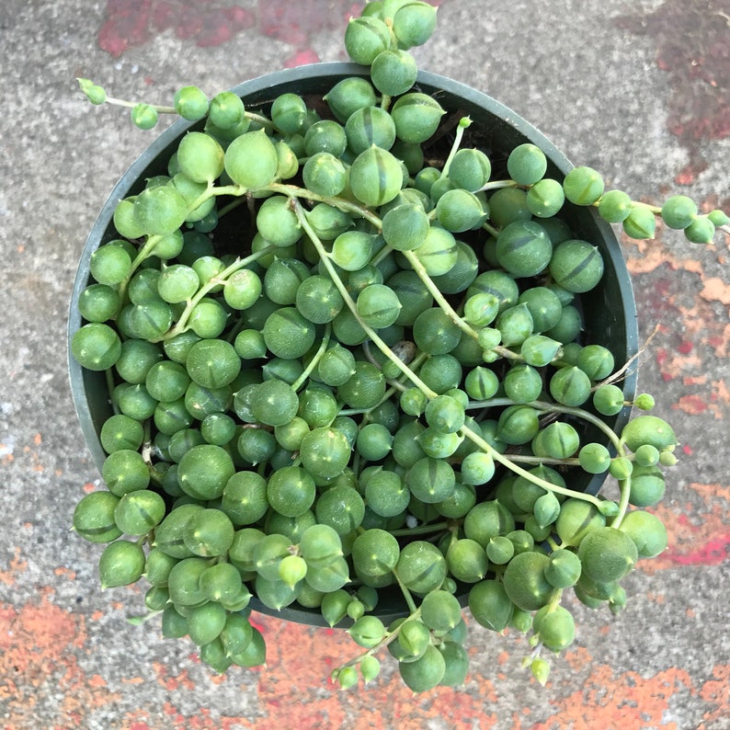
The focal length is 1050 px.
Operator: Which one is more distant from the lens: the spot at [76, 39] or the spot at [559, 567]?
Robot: spot at [76, 39]
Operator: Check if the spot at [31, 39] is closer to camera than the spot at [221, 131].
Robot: No.
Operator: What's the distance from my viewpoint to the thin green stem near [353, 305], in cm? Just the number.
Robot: 18.9
